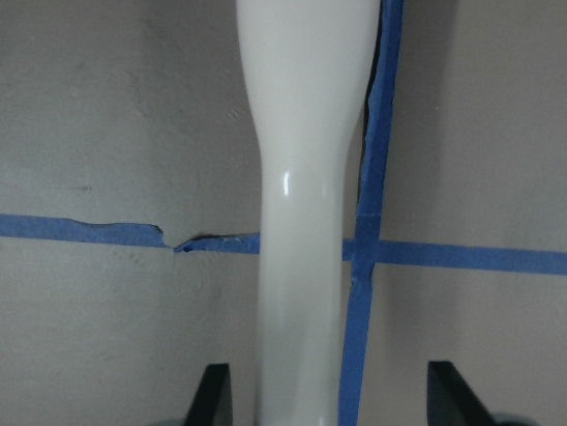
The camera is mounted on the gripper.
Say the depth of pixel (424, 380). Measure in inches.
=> 8.4 inches
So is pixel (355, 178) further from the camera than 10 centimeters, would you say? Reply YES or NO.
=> YES
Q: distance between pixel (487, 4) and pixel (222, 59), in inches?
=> 3.8 inches
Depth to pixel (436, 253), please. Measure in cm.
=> 19.5 centimeters
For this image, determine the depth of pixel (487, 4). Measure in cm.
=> 16.8 centimeters
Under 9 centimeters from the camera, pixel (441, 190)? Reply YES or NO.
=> NO
